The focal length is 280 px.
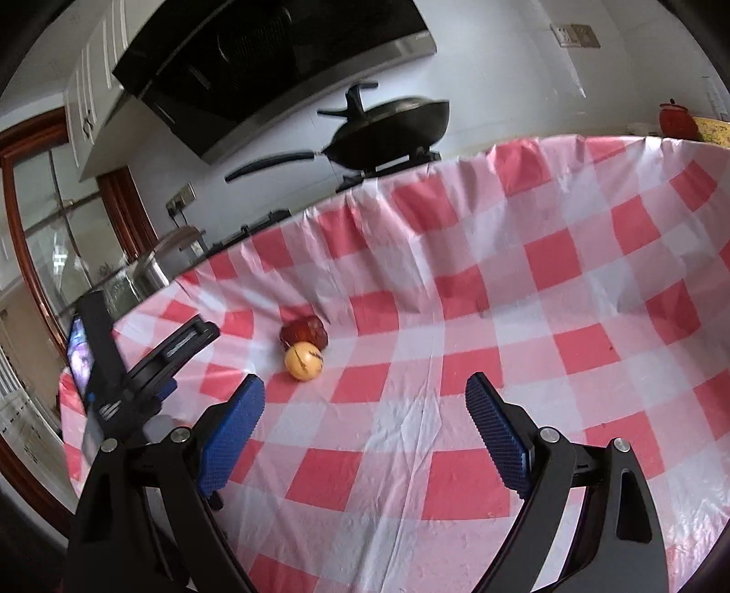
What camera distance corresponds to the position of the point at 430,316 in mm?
328

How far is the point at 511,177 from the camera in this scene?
22.7 cm

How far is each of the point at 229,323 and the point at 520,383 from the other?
40.6cm

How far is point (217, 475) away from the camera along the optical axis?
2.56 inches

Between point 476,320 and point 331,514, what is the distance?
23.9 cm

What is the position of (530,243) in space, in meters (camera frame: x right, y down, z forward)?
(0.173, -0.063, 0.254)

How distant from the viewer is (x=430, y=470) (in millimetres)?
168

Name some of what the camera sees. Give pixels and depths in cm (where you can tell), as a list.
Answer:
- red pot [675,119]
- yellow fruit [302,361]: 30.3 cm
- red fruit [305,332]: 33.7 cm

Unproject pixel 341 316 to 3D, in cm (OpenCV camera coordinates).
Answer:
(-3.1, 1.7, 36.6)

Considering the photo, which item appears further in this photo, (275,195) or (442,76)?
(275,195)

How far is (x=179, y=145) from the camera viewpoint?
0.929 meters

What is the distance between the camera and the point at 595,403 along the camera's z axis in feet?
0.476

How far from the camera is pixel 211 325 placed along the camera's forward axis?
0.200 meters

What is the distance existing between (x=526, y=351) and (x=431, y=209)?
165 millimetres

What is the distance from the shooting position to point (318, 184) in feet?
2.954

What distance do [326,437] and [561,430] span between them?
0.635 ft

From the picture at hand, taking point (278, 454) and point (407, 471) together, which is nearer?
point (407, 471)

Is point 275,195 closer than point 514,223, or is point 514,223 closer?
point 514,223
